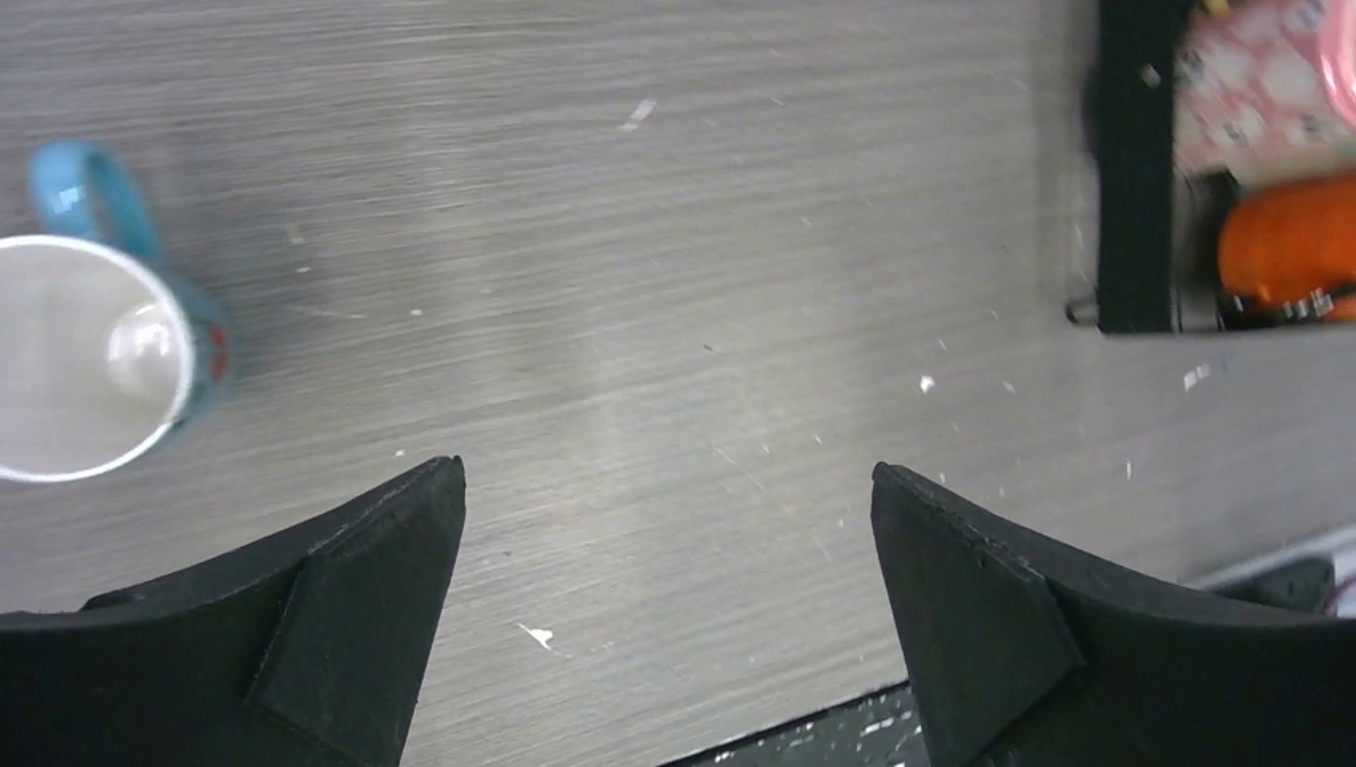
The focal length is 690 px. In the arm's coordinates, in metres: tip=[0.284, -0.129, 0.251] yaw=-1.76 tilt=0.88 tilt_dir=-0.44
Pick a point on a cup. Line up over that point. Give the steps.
Cup: at (115, 339)
Spot straight below the gripper: (546, 408)
Gap right in the image ≈ -0.165 m
Gap up in the image ≈ 0.033 m
Image right, in the arm's axes = (cos(yaw), sin(yaw)) = (cos(-1.76), sin(-1.76)) = (-0.188, -0.982)
Image up, in the arm's axes = (-sin(yaw), cos(yaw)) = (0.982, -0.188)
Move = gap right * image right + gap up * image up = -0.165 * (-0.188, -0.982) + 0.033 * (0.982, -0.188) = (0.063, 0.156) m
New position = tip + move = (0.284, -0.129) + (0.063, 0.156) = (0.347, 0.027) m
Length of the move = sqrt(0.063^2 + 0.156^2) = 0.168 m
Already lined up (within 0.02 m)? 0.168 >= 0.02, so no
